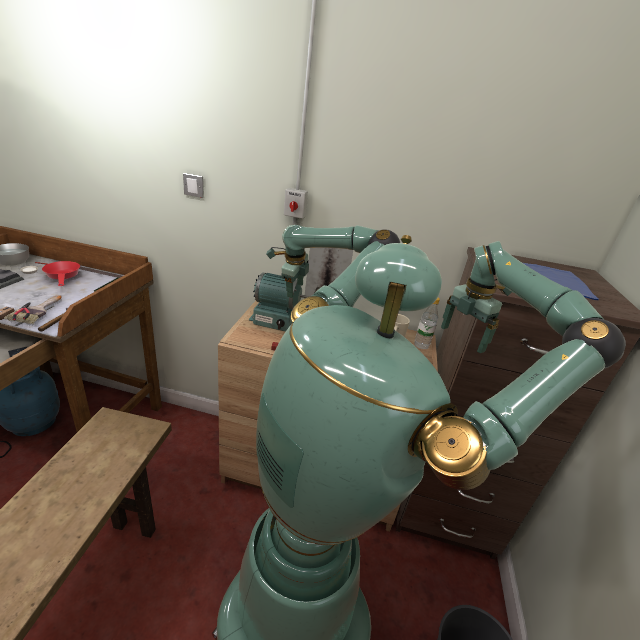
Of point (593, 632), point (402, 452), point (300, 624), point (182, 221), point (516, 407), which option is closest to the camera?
point (516, 407)

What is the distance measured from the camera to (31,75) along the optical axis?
4.969 feet

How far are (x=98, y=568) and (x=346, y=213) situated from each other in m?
1.64

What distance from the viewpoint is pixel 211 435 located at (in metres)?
2.04

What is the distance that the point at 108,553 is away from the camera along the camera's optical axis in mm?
1484

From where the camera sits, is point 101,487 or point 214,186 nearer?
point 101,487

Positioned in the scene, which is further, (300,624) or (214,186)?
(214,186)

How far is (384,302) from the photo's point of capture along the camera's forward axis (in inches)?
29.23

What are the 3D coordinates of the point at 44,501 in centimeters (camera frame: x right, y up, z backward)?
(-80.7, -53.1, -112.4)

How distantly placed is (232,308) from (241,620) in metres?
1.18

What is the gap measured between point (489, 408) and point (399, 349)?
18.8cm

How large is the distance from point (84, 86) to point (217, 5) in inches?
24.81

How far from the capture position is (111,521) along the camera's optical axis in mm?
1590

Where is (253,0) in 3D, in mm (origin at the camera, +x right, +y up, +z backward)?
(-215, 1031, -1238)

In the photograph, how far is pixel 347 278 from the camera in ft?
3.35

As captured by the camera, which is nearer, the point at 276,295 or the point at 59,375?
the point at 276,295

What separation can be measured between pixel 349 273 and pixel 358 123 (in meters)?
0.64

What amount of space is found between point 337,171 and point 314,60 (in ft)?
1.17

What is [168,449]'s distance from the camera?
1932 mm

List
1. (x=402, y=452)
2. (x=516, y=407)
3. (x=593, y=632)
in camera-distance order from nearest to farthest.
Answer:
1. (x=516, y=407)
2. (x=402, y=452)
3. (x=593, y=632)

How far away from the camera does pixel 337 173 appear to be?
142.8 cm

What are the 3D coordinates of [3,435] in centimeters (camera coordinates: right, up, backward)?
(-155.5, -56.8, -188.6)

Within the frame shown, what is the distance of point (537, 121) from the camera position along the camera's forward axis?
1.22 m
